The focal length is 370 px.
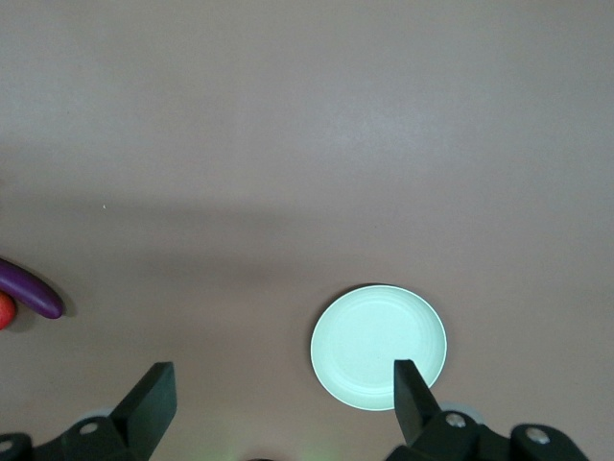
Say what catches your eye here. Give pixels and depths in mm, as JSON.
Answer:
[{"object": "green plate", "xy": [379, 347], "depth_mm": 632}]

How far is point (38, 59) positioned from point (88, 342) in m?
0.47

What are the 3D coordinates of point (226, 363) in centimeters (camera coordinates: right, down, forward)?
(-14.5, 23.1, 65.0)

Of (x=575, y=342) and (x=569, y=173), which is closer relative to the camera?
(x=569, y=173)

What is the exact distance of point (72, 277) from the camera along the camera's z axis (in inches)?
24.60

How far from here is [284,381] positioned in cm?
65.4

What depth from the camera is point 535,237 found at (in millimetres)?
599

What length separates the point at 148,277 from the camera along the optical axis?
62.3 centimetres

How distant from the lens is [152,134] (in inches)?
22.81

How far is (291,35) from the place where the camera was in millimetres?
549

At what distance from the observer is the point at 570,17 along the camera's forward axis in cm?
53.8

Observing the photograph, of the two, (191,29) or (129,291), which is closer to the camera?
(191,29)

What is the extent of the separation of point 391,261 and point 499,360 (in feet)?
0.86

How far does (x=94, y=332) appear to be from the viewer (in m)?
0.64

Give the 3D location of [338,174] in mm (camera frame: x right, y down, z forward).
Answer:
(45, -91, 586)

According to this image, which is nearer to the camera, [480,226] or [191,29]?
[191,29]

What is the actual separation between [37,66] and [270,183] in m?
0.40

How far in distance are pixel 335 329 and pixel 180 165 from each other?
36.8 centimetres
